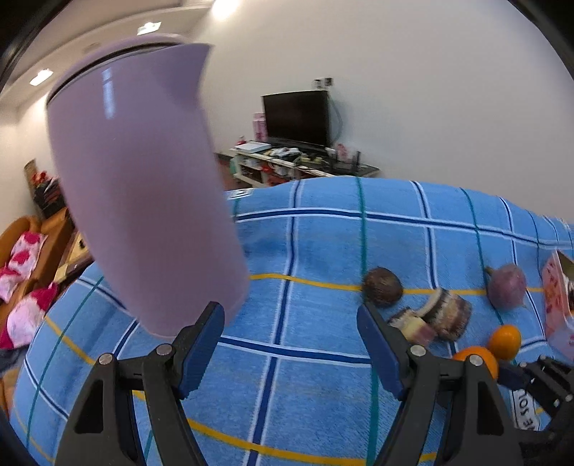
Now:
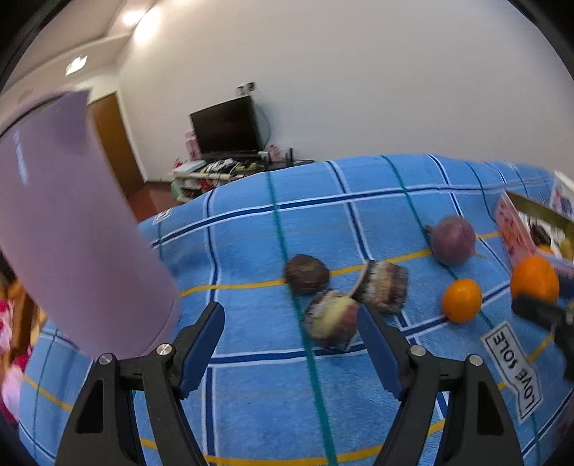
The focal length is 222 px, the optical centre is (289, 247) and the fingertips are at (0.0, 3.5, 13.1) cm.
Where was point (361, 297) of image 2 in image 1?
[430, 321]
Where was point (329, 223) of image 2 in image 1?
[407, 243]
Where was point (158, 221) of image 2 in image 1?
[235, 197]
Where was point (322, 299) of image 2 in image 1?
[401, 315]
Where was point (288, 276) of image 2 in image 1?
[368, 285]
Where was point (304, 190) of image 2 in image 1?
[390, 205]
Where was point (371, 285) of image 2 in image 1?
[441, 312]
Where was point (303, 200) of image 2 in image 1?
[388, 214]
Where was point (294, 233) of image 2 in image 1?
[375, 245]
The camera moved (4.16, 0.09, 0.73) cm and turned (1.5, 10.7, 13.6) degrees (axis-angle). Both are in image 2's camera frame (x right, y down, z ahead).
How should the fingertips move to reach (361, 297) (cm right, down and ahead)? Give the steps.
Same point in image 1: (430, 321)
Lens distortion: too large to triangulate
Depth ≈ 15.4 cm
Right of the camera ≈ 5.3 cm
Down from the camera ≈ 3.7 cm
From the fingertips = (right, down, depth) − fingertips = (5.3, 3.7, 15.4) − (0.0, 3.5, 13.1) = (5.3, 0.2, 2.3) cm
Between the fingers? no
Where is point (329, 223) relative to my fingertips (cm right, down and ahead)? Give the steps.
Same point in image 1: (407, 243)
Lens distortion: too large to triangulate
Depth ≈ 22.6 cm
Right of the camera = (x − centre x) × depth / focal length = (329 − 289) × 22.6 / 222 = 4.1 cm
Down from the camera = (y − centre y) × depth / focal length = (223 − 247) × 22.6 / 222 = -2.4 cm
From the fingertips = (right, down, depth) − fingertips = (4.1, -2.4, 22.6) − (0.0, 3.5, 13.1) = (4.1, -5.9, 9.5) cm
Between the fingers? no
